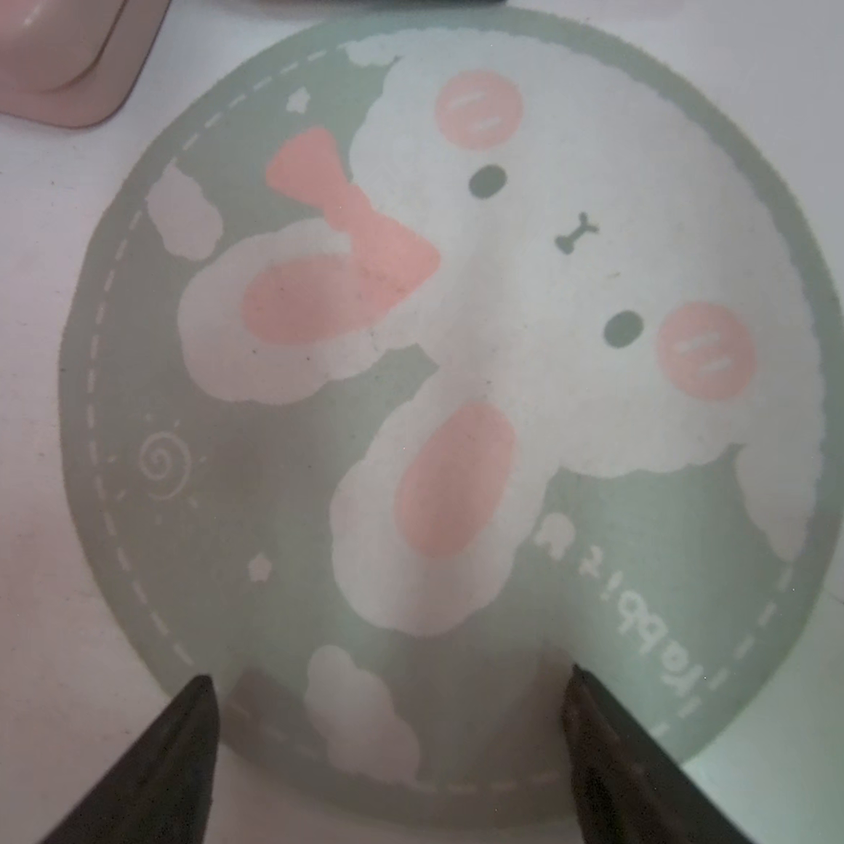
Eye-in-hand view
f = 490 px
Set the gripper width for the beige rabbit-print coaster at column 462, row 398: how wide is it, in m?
0.173 m

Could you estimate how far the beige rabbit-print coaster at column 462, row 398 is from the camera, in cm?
10.7 cm

